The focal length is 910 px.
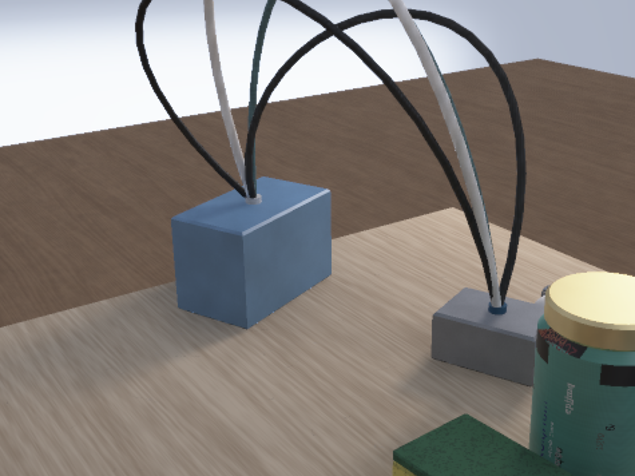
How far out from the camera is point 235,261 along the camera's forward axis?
2.249ft

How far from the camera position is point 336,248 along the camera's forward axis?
85.3cm

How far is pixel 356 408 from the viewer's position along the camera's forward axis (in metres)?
0.599

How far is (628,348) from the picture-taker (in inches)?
17.49

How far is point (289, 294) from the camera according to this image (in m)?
0.742

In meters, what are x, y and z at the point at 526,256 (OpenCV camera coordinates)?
(0.190, 0.016, 0.826)

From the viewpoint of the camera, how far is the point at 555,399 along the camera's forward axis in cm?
47.1

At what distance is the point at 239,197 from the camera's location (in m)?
0.748

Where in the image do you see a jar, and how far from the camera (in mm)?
(606, 388), 451 mm

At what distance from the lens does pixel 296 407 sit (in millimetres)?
602

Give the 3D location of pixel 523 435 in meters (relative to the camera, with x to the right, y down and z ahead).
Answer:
(0.128, 0.122, 0.567)
